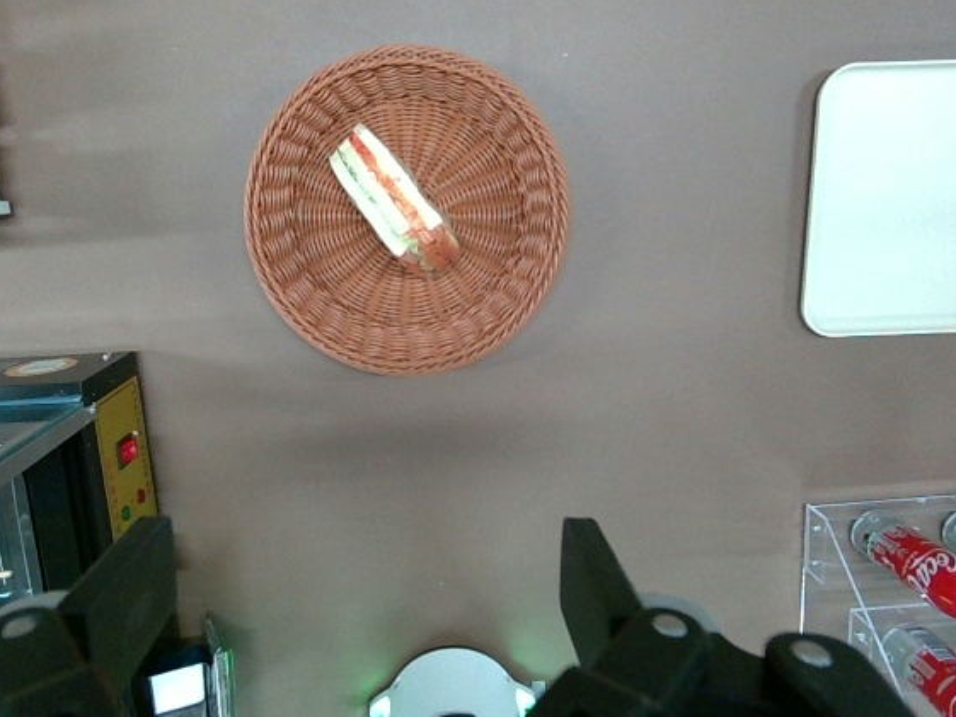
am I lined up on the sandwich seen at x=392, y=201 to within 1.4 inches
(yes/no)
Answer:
No.
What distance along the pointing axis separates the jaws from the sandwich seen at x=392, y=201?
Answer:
40.1 centimetres.
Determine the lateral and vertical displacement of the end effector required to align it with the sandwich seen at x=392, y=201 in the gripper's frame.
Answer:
Left: 1.0 centimetres, up: 8.2 centimetres.
